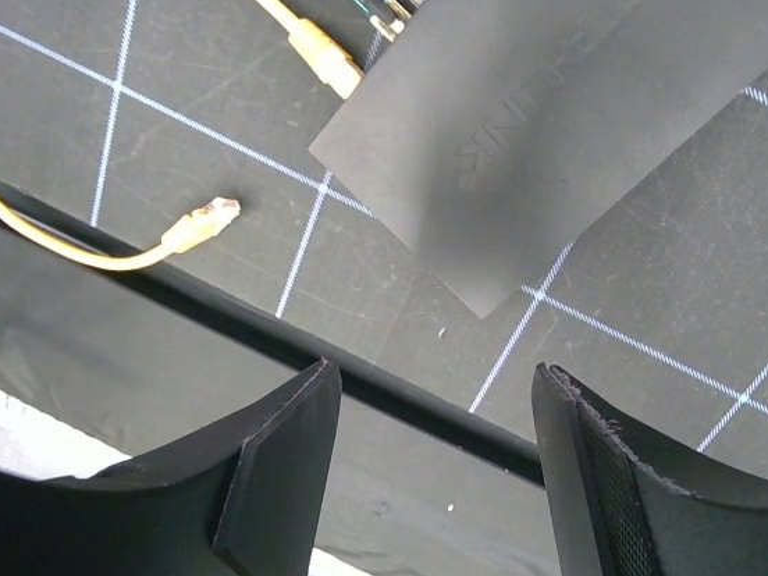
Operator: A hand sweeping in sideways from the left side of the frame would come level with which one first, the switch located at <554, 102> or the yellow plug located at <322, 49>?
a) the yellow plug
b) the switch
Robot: a
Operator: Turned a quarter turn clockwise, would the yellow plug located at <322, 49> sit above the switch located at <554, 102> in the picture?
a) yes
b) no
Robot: a
